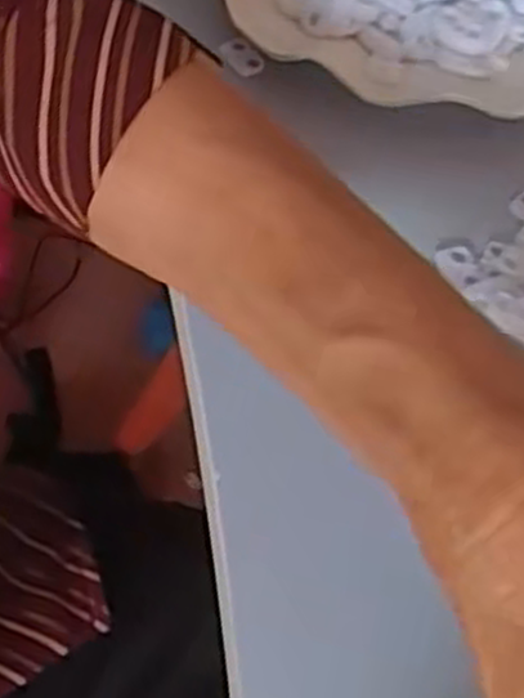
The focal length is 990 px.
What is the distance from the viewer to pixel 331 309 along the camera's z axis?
22.2cm

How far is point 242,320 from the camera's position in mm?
239

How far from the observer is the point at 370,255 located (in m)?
0.230

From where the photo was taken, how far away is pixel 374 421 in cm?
21.3

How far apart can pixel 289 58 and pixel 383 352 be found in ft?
0.532

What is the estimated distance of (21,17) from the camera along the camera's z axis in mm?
252

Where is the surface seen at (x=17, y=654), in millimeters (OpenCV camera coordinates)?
(-103, 126, 430)

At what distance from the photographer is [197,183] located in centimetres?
23.4

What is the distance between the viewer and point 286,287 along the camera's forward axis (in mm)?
226

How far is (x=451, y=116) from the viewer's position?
33.8 centimetres

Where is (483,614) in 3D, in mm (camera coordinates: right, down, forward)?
(40, 47, 199)

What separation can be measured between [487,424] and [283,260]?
56mm

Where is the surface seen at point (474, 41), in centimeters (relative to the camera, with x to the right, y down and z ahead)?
(7.5, -10.9, 34.7)

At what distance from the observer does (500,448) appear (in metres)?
0.201

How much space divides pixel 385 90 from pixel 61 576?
0.855ft

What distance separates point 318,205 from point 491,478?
0.244 feet

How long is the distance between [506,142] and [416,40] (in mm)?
51

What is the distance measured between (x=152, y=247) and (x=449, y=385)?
0.083m
